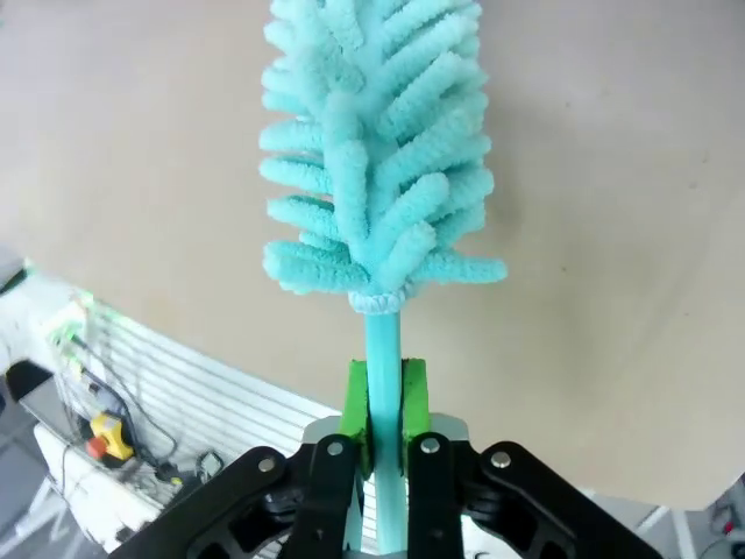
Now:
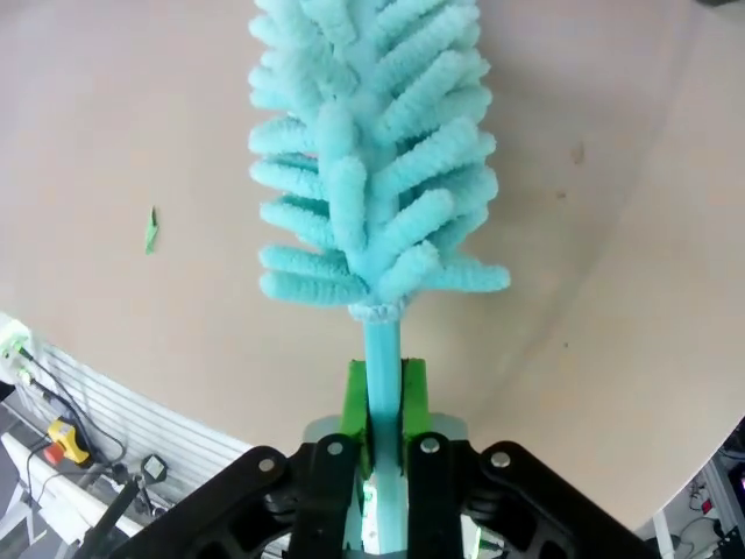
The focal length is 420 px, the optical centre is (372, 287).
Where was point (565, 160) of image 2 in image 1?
[697, 158]
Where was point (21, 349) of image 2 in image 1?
[73, 337]
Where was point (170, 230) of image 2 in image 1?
hidden
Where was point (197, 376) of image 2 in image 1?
[330, 351]
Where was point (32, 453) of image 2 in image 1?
[68, 447]
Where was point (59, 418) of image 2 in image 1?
[105, 412]
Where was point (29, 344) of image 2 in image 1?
[83, 332]
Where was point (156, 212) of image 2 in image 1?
hidden
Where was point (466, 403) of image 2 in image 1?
[602, 369]
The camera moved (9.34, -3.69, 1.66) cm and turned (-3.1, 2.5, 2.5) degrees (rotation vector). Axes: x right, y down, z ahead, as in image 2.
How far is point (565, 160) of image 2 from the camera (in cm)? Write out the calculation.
Match in image 1: (697, 158)
Lens distortion: too large to triangulate
Depth by eye ≈ 17.8 cm
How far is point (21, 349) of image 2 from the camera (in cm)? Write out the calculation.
Match in image 1: (73, 337)
Lens distortion: too large to triangulate
Depth by eye ≈ 56.0 cm
